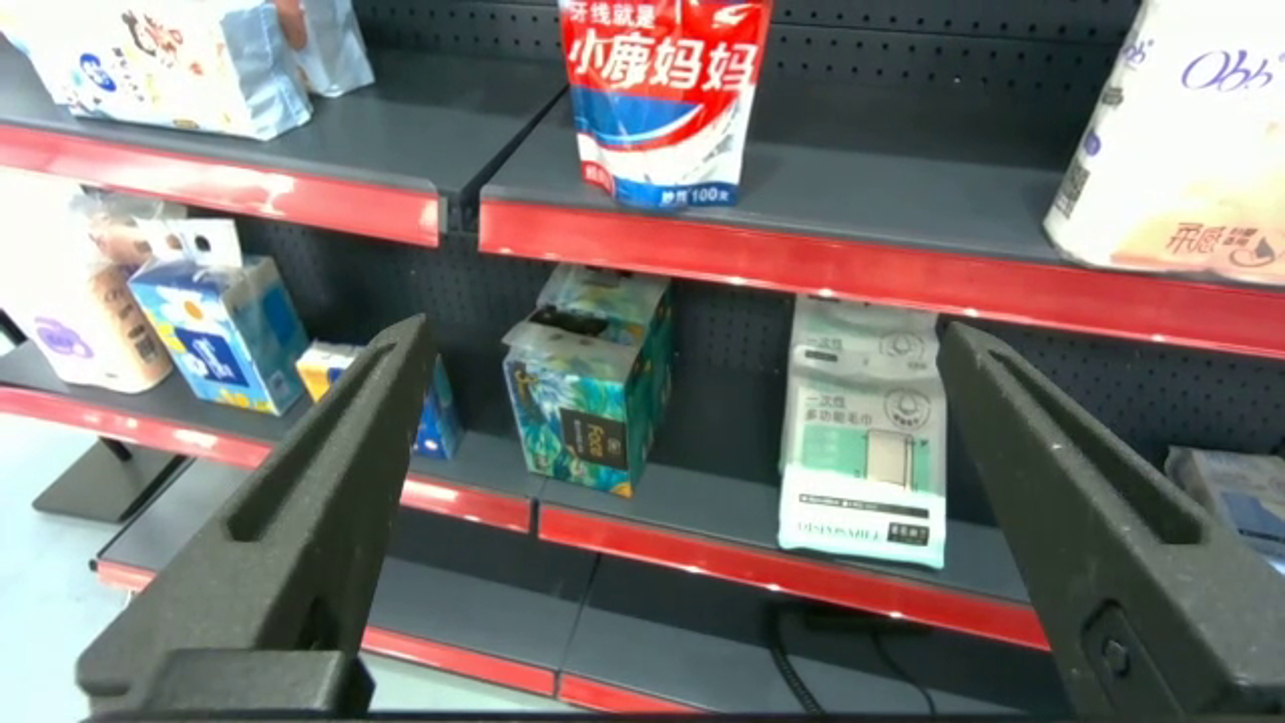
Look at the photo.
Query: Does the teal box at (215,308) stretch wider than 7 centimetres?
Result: yes
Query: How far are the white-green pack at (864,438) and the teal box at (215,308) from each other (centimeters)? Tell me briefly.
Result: 70.2 centimetres
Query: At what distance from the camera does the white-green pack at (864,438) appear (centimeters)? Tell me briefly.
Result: Around 69.9 centimetres.
